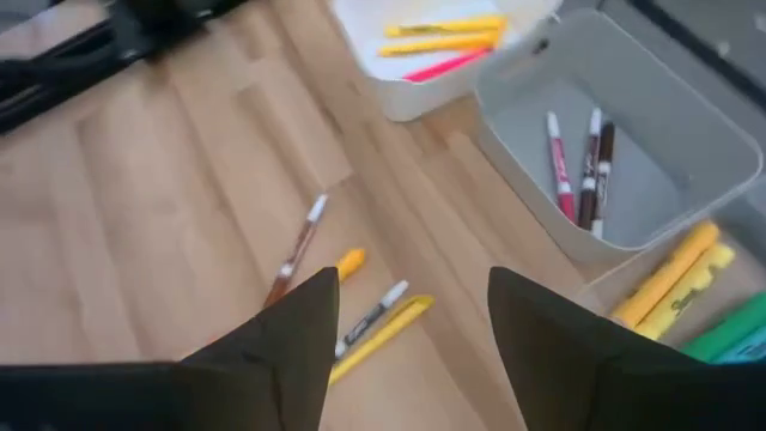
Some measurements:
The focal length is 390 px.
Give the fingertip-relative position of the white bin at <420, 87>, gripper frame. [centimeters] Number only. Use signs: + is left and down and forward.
(-2.7, -4.2, 28.5)
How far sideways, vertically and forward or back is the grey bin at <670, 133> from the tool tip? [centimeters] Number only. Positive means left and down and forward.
(-24.6, -0.7, 24.8)
